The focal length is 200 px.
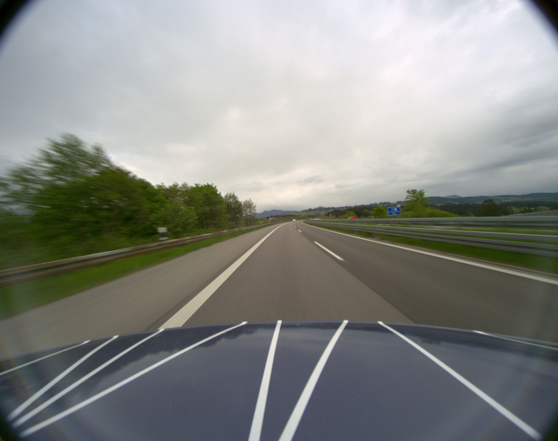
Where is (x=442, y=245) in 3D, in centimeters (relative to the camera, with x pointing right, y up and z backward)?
(704, -98, -851)

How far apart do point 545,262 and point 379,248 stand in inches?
225

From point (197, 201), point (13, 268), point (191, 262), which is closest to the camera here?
point (191, 262)

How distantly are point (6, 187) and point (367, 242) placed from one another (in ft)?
75.1

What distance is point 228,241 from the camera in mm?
16446

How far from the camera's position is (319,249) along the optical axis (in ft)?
34.8

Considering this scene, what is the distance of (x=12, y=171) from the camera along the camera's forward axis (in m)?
11.9

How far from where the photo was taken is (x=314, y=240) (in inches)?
606

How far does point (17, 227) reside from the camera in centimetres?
1182

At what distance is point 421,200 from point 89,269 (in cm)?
6666

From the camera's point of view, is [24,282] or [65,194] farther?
[65,194]

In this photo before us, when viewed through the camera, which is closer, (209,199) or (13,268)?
(13,268)

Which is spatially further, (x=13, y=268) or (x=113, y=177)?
(x=113, y=177)

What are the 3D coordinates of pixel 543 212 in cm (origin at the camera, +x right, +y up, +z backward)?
(10743, 426, -7996)

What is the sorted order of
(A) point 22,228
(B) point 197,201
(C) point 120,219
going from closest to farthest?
(A) point 22,228, (C) point 120,219, (B) point 197,201

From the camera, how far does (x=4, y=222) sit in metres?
12.1

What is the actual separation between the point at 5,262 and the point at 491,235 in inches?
873

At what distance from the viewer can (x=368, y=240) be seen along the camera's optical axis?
14.4 meters

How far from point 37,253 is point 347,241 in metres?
18.8

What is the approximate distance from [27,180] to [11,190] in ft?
3.75

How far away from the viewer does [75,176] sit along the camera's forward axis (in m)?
12.3

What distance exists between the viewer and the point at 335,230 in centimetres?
2503

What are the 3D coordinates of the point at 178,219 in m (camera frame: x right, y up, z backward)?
(-11.68, 0.40, -22.54)
